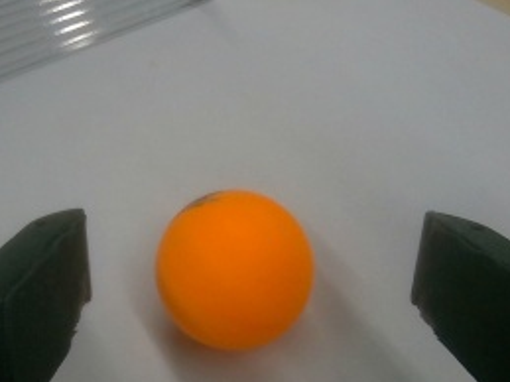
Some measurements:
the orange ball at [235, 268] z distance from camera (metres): 0.098
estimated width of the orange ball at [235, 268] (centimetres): 3.9
